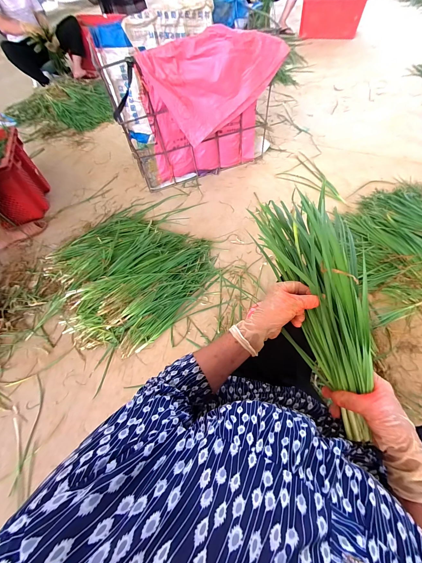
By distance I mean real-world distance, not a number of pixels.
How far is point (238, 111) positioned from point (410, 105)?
147.9cm

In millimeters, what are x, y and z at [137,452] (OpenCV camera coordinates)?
(-62, 144, 184)

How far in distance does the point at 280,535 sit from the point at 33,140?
239.4 centimetres

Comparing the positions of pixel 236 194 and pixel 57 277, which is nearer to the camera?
pixel 57 277

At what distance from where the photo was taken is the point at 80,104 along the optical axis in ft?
5.990

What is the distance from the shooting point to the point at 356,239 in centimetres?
103.4

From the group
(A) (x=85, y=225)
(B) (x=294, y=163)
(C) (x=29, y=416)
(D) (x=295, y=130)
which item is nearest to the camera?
(C) (x=29, y=416)

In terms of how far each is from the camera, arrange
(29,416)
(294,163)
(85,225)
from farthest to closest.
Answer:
(294,163) > (85,225) > (29,416)

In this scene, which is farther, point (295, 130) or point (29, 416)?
point (295, 130)

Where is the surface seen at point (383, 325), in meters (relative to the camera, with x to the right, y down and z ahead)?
(0.683, 0.177, 0.856)

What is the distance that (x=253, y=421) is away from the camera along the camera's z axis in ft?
0.819

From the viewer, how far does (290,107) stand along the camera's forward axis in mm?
1797

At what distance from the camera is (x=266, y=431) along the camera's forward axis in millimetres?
232

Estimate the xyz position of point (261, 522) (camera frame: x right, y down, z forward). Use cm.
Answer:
(3.7, 17.4, 15.3)

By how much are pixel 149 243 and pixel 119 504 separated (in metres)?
1.024

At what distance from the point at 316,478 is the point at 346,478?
4.4cm

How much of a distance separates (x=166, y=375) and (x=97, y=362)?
687 millimetres

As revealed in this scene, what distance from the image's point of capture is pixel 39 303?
3.475 feet

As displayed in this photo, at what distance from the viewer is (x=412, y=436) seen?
0.295 meters

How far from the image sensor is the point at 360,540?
6.53 inches

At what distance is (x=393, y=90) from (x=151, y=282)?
2400 mm

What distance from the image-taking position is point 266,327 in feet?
1.211
